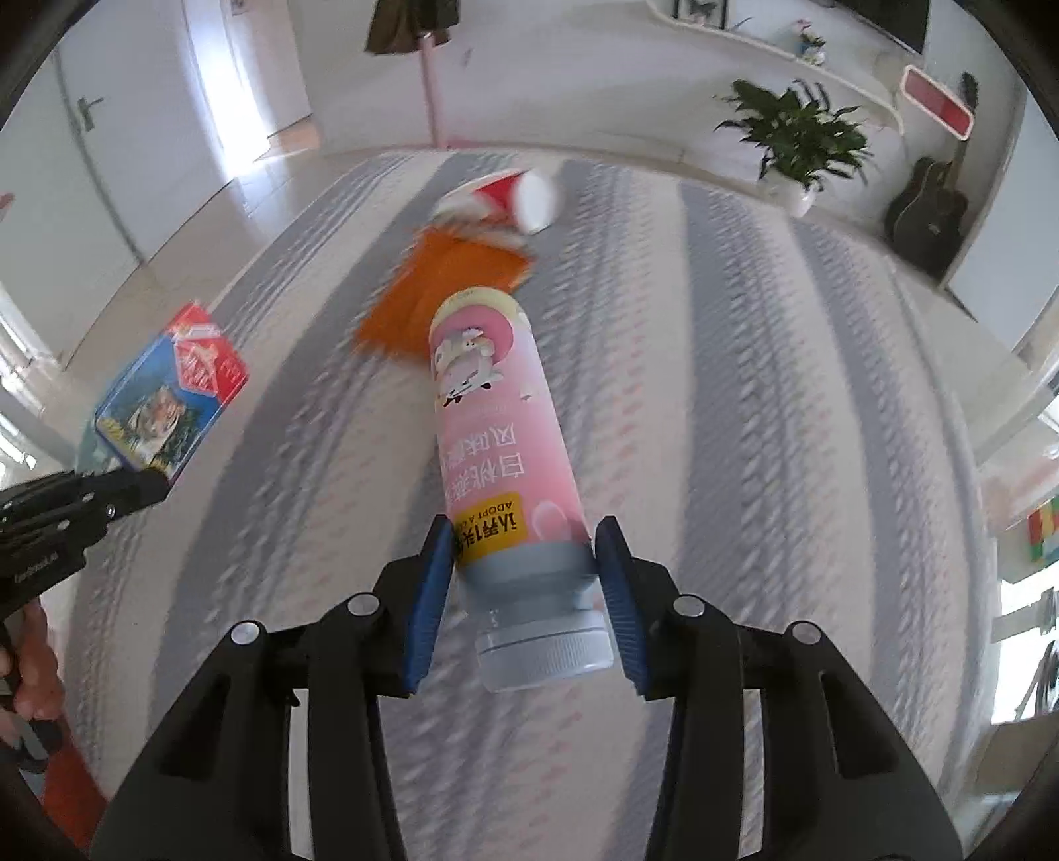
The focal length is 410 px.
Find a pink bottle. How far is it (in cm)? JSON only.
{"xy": [523, 551], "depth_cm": 10.7}
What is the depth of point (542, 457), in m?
0.123
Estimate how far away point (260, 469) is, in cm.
19.1
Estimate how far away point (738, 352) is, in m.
0.230
